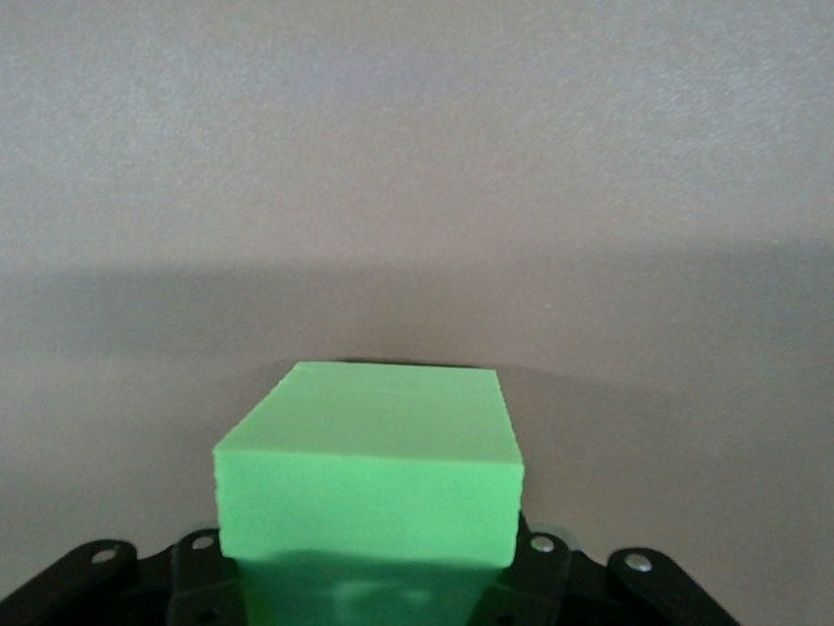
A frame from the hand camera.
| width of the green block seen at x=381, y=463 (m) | 0.059 |
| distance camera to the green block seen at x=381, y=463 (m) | 0.097 |
